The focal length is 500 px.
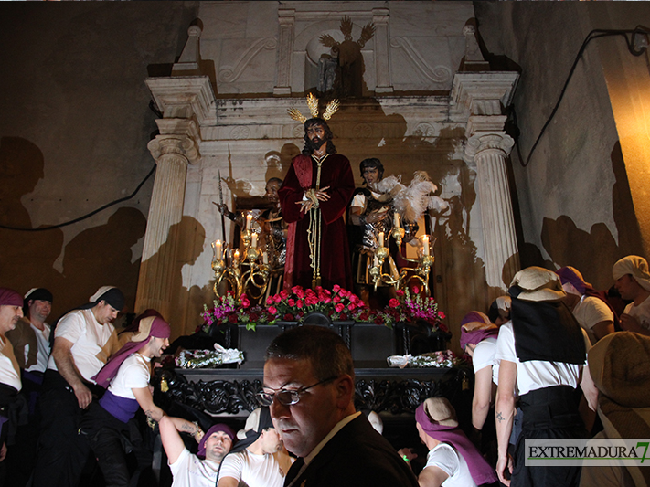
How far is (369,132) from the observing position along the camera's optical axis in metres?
8.15

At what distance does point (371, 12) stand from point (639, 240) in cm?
644

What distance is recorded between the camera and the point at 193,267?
741cm

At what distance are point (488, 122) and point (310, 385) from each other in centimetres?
667

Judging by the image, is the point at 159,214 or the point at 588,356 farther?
the point at 159,214

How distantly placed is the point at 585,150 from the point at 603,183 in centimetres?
67

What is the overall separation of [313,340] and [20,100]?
31.7ft

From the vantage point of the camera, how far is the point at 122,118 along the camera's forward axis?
916cm

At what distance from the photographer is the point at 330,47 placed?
9079mm

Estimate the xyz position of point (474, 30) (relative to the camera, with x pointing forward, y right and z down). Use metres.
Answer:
(8.49, 2.55, -3.63)

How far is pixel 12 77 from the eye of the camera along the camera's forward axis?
9417 millimetres

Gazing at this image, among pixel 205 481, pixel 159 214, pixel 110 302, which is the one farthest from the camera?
pixel 159 214

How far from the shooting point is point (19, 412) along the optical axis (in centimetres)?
402

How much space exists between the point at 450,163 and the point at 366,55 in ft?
8.52

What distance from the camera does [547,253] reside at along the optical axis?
7.10 meters

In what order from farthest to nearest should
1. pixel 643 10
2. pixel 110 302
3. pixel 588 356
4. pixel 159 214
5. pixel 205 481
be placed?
pixel 159 214 → pixel 643 10 → pixel 110 302 → pixel 205 481 → pixel 588 356

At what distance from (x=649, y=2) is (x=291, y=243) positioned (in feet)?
17.0

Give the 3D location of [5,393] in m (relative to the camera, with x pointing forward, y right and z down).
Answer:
(3.88, -2.42, 1.14)

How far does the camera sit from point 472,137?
24.4 feet

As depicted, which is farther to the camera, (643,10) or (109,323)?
(643,10)

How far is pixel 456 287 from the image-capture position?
709 centimetres

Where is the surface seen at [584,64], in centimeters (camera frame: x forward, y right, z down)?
(610, 319, -220)

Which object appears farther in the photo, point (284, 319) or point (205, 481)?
point (284, 319)
